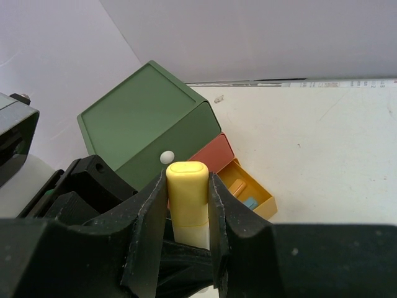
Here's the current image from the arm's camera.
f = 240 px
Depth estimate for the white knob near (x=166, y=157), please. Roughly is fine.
Around 342mm.
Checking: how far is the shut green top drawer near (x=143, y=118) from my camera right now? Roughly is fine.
Around 370mm.
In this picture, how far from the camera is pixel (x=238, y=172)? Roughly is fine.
Around 487mm.
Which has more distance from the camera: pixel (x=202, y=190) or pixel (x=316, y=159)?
Pixel (x=316, y=159).
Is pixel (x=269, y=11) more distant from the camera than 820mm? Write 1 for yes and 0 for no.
0
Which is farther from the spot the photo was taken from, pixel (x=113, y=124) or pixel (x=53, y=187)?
Pixel (x=113, y=124).
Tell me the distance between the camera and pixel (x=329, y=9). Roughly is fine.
Around 456mm.
